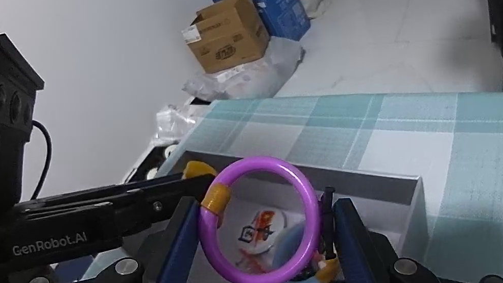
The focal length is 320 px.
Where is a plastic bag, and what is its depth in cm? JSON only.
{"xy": [261, 78], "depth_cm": 111.1}
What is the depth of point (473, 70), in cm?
80.0
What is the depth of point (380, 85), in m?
0.954
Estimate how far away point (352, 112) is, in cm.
28.5
